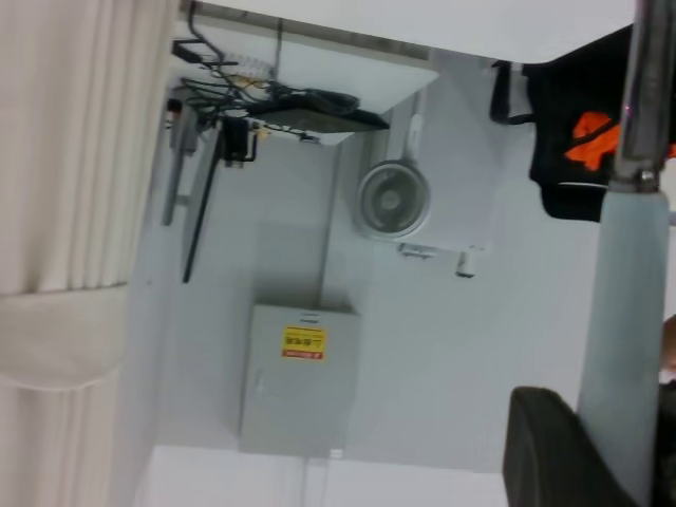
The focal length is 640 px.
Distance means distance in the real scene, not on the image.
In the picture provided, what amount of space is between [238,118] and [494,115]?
984 millimetres

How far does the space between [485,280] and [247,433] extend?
138.2 cm

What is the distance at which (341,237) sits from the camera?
3.02m

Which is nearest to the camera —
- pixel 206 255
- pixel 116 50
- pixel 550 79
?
pixel 116 50

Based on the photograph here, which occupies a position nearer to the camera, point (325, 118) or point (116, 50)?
point (116, 50)

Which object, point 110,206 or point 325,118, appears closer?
point 110,206

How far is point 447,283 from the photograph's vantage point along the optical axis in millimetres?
3105

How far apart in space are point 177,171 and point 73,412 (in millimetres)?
1333

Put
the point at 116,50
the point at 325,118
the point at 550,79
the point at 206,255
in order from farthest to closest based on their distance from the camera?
1. the point at 206,255
2. the point at 550,79
3. the point at 325,118
4. the point at 116,50

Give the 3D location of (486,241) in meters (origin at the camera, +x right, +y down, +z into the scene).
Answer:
(0.676, -0.078, 2.835)

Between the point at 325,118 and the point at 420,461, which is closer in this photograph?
the point at 325,118

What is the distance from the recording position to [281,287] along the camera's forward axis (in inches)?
120.09

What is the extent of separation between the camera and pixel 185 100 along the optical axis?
1776 mm

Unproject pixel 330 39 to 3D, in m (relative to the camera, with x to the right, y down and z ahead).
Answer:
(-0.005, -0.363, 1.065)

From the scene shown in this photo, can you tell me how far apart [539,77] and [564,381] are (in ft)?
5.48

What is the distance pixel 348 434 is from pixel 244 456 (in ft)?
1.73

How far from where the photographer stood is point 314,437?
10.525 ft

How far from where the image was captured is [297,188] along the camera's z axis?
2961 millimetres

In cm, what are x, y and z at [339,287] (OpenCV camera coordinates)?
(3.2, 13.8, 307.2)

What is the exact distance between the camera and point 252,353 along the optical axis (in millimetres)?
3081

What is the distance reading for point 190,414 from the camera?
3.15 m

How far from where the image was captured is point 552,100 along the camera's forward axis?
2240 millimetres

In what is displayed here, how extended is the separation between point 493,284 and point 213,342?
137.8 cm
